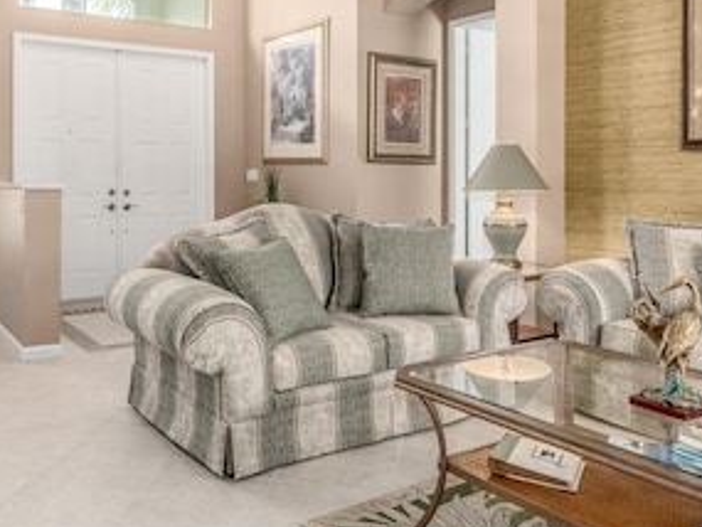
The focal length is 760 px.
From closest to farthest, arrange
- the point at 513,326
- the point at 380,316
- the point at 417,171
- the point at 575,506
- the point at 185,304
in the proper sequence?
the point at 575,506 < the point at 185,304 < the point at 380,316 < the point at 513,326 < the point at 417,171

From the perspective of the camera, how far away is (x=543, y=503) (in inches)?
87.6

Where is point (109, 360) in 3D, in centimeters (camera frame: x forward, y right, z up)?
(457, -147, -58)

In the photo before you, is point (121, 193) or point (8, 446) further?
point (121, 193)

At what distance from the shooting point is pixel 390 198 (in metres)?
5.88

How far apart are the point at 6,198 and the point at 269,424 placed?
2.89 meters

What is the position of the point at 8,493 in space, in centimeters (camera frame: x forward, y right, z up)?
(275, -125, -83)

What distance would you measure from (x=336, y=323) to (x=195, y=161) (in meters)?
3.91

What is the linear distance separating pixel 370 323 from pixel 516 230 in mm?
1406

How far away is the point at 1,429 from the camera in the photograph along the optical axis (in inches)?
132

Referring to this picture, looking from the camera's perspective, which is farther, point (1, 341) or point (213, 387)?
point (1, 341)

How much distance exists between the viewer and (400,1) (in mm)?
5603

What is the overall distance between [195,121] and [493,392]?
5042mm

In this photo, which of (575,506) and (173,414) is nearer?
(575,506)

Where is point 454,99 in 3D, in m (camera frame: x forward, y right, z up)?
(6.09, 0.80, 1.32)

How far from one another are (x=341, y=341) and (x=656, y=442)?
4.36 ft

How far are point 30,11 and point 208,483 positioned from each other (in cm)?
459

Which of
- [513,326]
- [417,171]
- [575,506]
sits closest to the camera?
[575,506]

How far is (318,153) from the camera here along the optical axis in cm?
602

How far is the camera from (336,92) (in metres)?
5.77

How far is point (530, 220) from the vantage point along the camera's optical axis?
189 inches

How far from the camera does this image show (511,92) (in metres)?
4.77

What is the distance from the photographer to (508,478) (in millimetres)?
2389
